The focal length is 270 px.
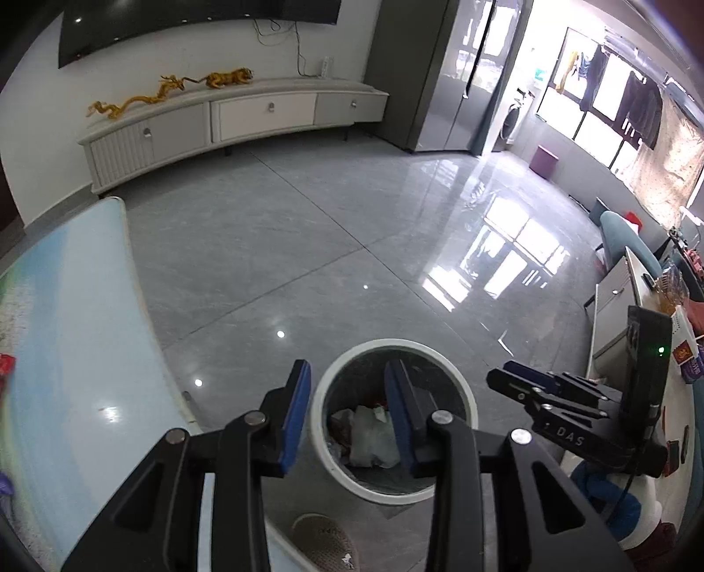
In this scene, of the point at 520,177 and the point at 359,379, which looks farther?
the point at 520,177

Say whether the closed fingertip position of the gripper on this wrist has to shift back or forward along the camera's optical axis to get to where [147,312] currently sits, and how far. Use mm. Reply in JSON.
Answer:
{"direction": "forward", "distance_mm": 30}

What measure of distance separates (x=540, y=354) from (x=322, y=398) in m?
0.890

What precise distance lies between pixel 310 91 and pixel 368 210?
2.636 ft

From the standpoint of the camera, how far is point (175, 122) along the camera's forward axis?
822 mm

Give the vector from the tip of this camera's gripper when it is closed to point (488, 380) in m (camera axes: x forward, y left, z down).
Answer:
(0.066, -0.117, 0.035)

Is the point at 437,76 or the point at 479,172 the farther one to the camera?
the point at 479,172

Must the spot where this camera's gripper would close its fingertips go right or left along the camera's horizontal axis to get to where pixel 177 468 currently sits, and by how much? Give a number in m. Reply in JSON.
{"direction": "left", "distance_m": 0.047}

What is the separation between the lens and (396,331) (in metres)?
0.755

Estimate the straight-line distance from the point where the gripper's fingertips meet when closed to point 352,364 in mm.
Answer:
274

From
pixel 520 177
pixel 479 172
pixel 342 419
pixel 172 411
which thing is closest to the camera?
pixel 172 411

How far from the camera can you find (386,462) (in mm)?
431

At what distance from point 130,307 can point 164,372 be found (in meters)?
0.066

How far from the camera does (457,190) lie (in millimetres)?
1452

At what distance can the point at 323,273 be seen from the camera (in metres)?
0.835

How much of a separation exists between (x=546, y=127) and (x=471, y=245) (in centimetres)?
301.8

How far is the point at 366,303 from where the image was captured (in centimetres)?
79.7

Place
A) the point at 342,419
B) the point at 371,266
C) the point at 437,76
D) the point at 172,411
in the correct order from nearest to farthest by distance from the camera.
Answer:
1. the point at 172,411
2. the point at 342,419
3. the point at 371,266
4. the point at 437,76

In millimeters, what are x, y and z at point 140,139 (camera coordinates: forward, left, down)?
(749, 890, -675)

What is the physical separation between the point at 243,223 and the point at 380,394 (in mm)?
768

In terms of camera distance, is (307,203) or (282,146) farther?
(282,146)

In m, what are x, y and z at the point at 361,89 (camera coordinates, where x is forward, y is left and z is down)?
(1.360, -0.088, -1.327)

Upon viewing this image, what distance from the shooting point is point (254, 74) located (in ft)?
3.555

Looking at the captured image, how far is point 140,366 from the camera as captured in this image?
5.29 inches

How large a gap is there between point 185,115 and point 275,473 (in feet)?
4.397

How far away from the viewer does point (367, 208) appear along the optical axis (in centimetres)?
111.4

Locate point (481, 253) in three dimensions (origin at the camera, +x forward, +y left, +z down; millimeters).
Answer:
(1093, -595, -194)
